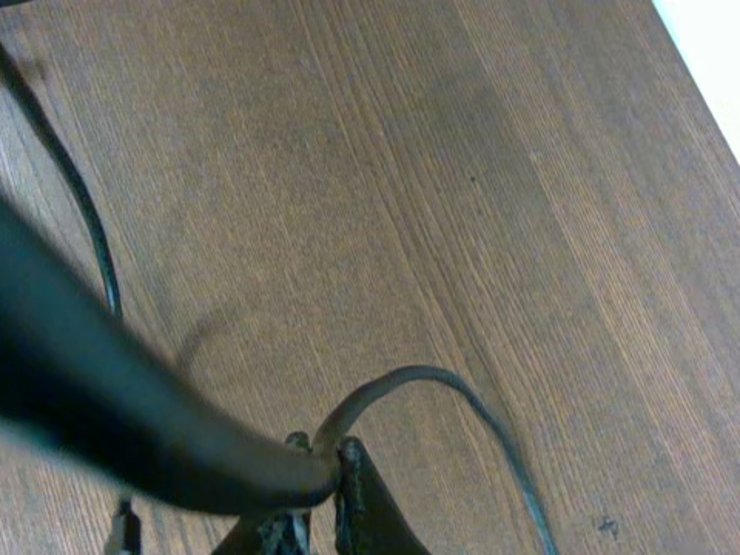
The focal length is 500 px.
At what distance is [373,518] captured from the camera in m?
0.063

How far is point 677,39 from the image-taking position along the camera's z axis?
14.48 inches

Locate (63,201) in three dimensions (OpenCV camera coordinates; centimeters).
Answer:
(-15.9, -4.0, 24.6)

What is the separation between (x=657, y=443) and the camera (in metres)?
0.298

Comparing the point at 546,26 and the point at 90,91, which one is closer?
the point at 90,91

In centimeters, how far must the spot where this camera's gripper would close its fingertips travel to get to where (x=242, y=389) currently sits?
16.6

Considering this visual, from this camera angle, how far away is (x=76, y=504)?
0.723 ft

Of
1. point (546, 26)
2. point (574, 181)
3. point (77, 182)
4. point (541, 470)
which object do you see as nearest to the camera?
point (77, 182)

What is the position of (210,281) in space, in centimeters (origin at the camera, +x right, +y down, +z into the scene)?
(-8.4, 0.2, 25.6)

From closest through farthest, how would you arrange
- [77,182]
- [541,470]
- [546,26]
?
[77,182] < [541,470] < [546,26]

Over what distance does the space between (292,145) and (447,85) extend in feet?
0.356

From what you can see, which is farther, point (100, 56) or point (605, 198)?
point (605, 198)

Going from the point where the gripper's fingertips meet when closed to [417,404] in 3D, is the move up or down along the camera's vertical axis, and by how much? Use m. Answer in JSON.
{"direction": "down", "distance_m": 0.033}

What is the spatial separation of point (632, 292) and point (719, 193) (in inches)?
3.99

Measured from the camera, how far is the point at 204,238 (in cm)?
26.0

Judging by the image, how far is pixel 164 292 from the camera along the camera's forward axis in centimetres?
25.0

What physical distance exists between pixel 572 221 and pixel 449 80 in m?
0.116

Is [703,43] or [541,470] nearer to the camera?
[541,470]

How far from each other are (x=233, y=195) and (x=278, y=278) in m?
0.052

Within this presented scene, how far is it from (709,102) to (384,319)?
11.16 inches

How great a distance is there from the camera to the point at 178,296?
25.1cm

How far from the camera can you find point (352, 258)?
278 mm

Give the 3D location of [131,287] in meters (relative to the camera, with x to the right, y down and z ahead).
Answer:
(-0.122, 0.005, 0.246)

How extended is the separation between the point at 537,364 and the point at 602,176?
0.430 ft

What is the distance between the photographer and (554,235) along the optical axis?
0.311m

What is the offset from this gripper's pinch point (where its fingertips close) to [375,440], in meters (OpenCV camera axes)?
(0.010, 0.049, 0.165)

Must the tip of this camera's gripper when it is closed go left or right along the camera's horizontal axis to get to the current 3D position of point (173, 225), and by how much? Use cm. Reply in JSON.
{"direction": "left", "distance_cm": 9.7}
